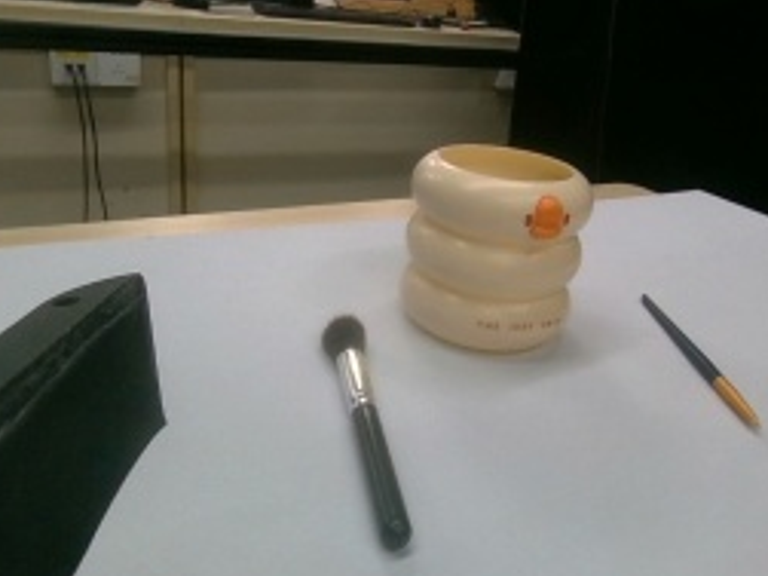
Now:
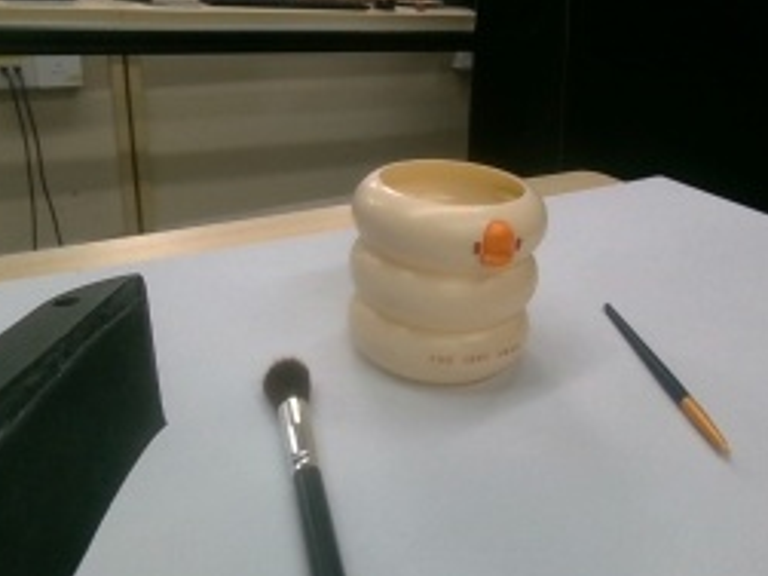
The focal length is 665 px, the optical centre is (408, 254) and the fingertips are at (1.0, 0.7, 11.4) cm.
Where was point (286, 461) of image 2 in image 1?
[345, 402]
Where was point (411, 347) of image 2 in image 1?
[461, 313]
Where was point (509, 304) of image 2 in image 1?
[553, 279]
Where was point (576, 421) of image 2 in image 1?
[614, 391]
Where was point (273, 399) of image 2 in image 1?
[331, 351]
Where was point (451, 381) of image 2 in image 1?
[496, 349]
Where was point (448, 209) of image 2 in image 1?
[502, 184]
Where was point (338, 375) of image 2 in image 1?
[390, 336]
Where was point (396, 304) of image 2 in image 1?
[448, 272]
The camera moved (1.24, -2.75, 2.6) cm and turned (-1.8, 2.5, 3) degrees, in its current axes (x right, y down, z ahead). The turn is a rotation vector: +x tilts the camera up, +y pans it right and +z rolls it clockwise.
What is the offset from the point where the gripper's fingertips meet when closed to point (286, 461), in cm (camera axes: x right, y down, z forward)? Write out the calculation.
In image 1: (345, 402)
Lens distortion: small
With the camera's turn undone = (345, 402) rotated by (1.8, -2.5, -3) degrees = (323, 385)
Disparity in y = 385 - 461 = -76 px
Pixels from centre = 385 - 254 = 131 px
Depth = (focal length × move down - pixels from centre × move ahead) / disparity = (665 × (-2.75) - 131 × 2.6) / (-76) = (-1828.75 - 340.6) / (-76) = -2169.35 / (-76) = 28.5 cm
Right of the camera = (x - centre x) × depth / focal length = (286 - 408) × 28.5 / 665 = -5.2 cm
Down from the camera = (y - centre y) × depth / focal length = (461 - 254) × 28.5 / 665 = 8.9 cm
From the fingertips = (right, down, depth) - fingertips = (-5.2, 8.9, 28.5) - (1.0, 0.7, 11.4) = (-6.2, 8.2, 17.1) cm
Is that point where the fingertips would close? no
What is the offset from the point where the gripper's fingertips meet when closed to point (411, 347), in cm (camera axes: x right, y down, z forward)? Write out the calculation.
In image 1: (461, 313)
Lens distortion: small
With the camera's turn undone = (461, 313) rotated by (1.8, -2.5, -3) degrees = (434, 290)
Disparity in y = 290 - 347 = -57 px
Pixels from centre = 290 - 254 = 36 px
Depth = (focal length × move down - pixels from centre × move ahead) / disparity = (665 × (-2.75) - 36 × 2.6) / (-57) = (-1828.75 - 93.6) / (-57) = -1922.35 / (-57) = 33.7 cm
Right of the camera = (x - centre x) × depth / focal length = (411 - 408) × 33.7 / 665 = 0.2 cm
Down from the camera = (y - centre y) × depth / focal length = (347 - 254) × 33.7 / 665 = 4.7 cm
From the fingertips = (right, down, depth) - fingertips = (0.2, 4.7, 33.7) - (1.0, 0.7, 11.4) = (-0.8, 4.0, 22.3) cm
Is that point where the fingertips would close? no
